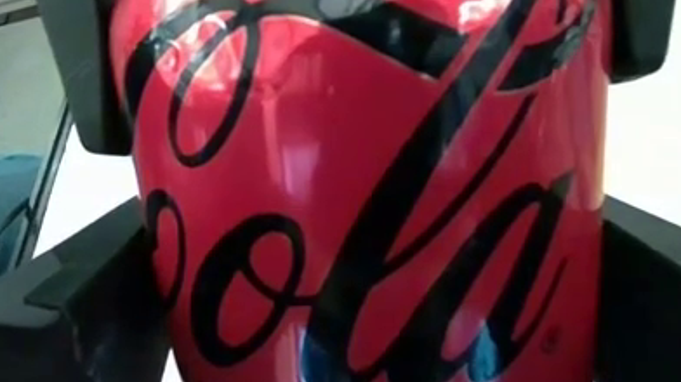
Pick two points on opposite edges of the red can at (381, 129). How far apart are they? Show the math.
Physical size ≈ 6.2 cm
Edges: (132, 129), (601, 129)
Size in pixels = 601 - 132 = 469 px
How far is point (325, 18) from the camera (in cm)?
6.3
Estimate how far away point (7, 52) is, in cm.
211.5
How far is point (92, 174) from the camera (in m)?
0.44
